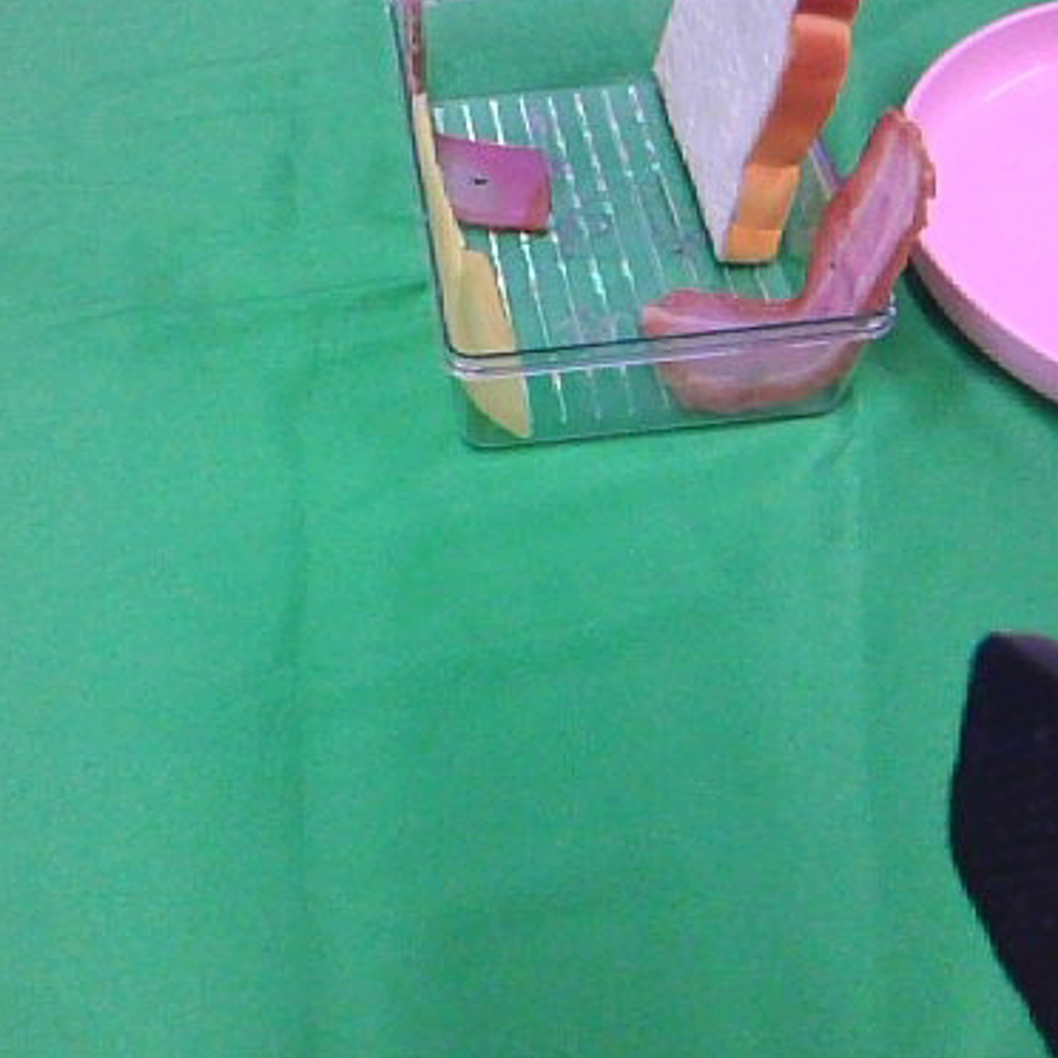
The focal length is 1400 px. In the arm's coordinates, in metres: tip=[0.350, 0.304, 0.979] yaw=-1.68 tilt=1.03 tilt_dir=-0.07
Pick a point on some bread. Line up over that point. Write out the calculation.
Bread: pixel (755, 44)
Spot straight below the gripper: below the picture
Error right in the picture ≈ 0.108 m
Error up in the picture ≈ 0.309 m
Picture right, in the arm's axes = (cos(yaw), sin(yaw)) = (cos(-1.68), sin(-1.68)) = (-0.109, -0.994)
Picture up, in the arm's axes = (-sin(yaw), cos(yaw)) = (0.994, -0.109)
Move = error right · picture right + error up · picture up = 0.108 · (-0.109, -0.994) + 0.309 · (0.994, -0.109) = (0.295, -0.141) m
Target = tip + move = (0.350, 0.304) + (0.295, -0.141) = (0.645, 0.163) m
Distance to move = √(0.295² + (-0.141)²) = 0.327 m
Lined up to begin with (within 0.02 m)? 0.327 ≥ 0.02, so no
